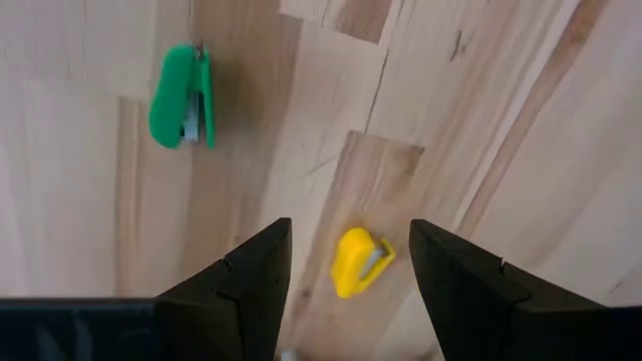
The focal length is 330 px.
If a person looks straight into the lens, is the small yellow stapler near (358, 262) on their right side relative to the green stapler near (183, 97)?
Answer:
No.
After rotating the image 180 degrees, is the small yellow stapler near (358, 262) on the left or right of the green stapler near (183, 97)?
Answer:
Left.
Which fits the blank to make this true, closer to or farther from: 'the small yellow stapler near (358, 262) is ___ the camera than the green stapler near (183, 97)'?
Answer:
Farther from.
